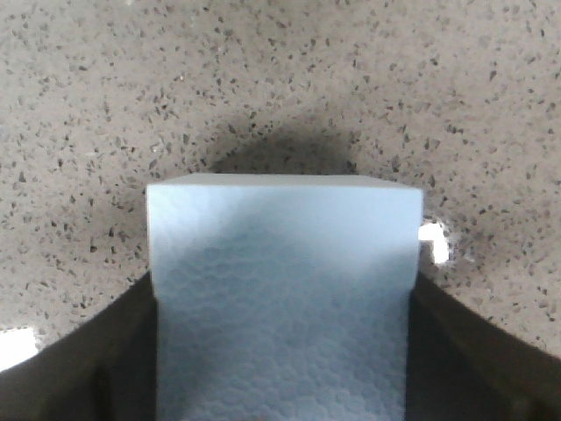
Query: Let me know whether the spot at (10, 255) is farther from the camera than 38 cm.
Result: No
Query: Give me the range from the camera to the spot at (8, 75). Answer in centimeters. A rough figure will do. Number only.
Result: 16
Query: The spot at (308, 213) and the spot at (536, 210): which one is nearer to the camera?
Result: spot at (308, 213)
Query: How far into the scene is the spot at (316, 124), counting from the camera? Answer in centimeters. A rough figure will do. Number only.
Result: 15
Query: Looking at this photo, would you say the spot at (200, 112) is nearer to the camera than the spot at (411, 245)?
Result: No
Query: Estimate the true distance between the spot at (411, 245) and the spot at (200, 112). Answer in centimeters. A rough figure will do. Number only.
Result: 9
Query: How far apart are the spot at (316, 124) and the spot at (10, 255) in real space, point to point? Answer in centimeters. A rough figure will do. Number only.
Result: 12
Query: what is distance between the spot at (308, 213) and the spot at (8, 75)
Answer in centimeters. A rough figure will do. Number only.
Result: 13
